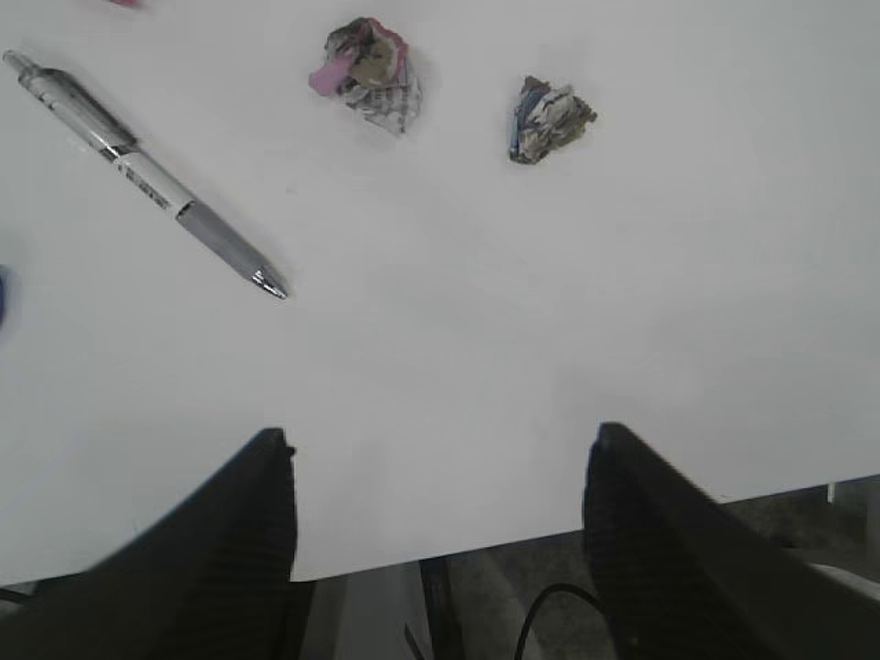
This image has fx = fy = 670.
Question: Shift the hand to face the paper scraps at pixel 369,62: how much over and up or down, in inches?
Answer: Left 0.9 inches and up 2.0 inches

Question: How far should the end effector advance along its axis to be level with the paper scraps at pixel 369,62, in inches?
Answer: Around 6.9 inches

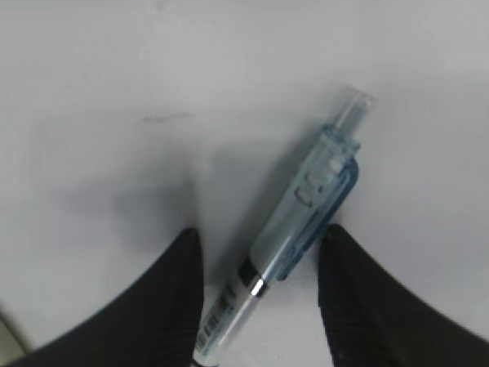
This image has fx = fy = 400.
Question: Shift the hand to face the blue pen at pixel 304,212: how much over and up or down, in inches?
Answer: Right 0.5 inches and up 0.6 inches

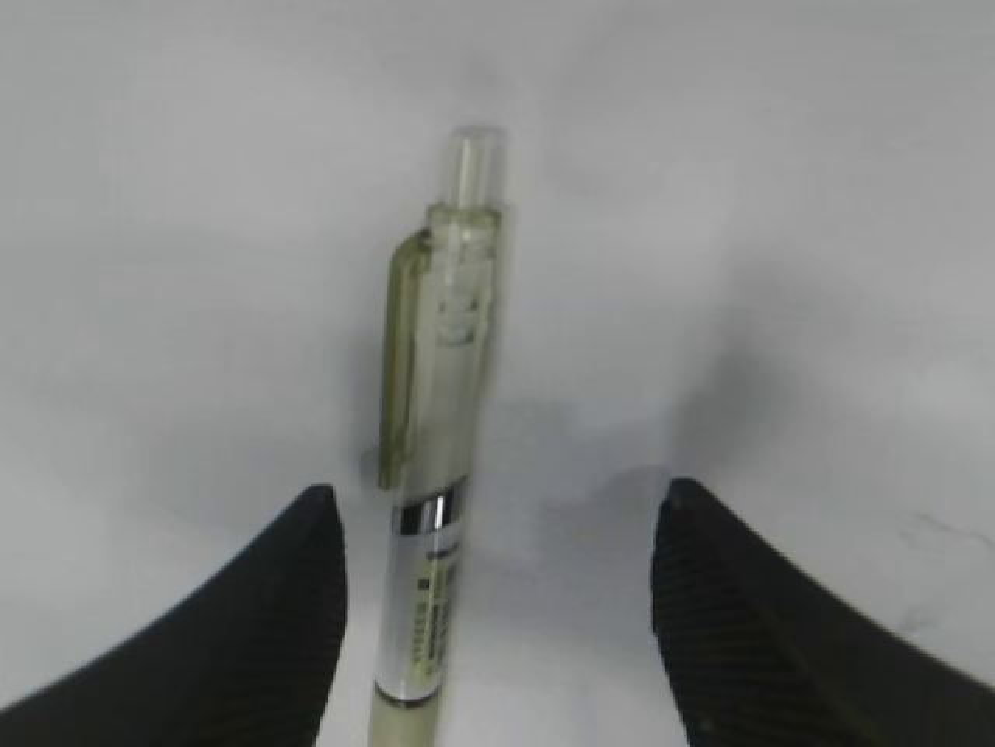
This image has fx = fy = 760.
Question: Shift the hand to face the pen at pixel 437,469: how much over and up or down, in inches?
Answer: Left 0.3 inches and up 0.2 inches

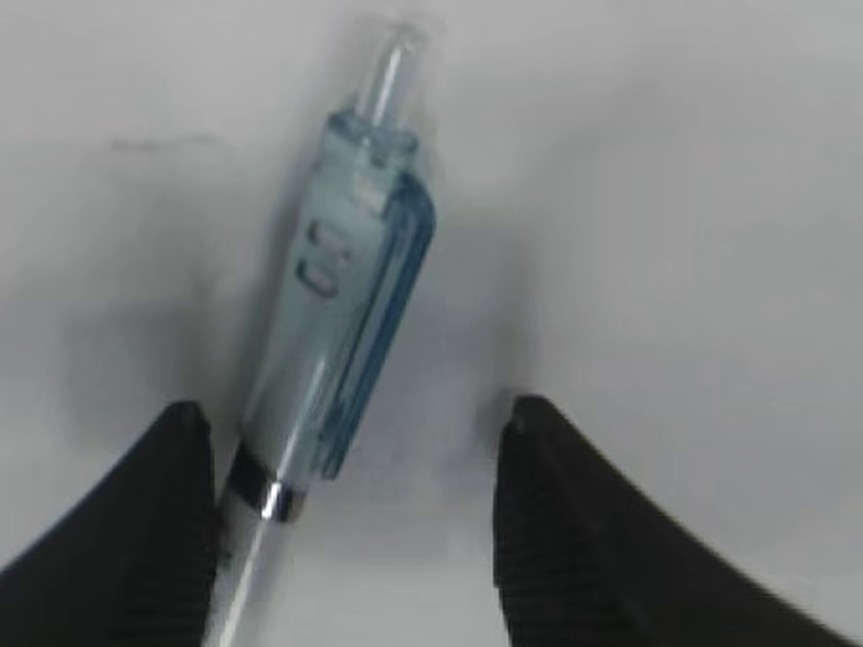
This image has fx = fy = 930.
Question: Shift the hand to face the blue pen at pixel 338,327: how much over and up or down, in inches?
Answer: Left 0.1 inches and up 0.7 inches

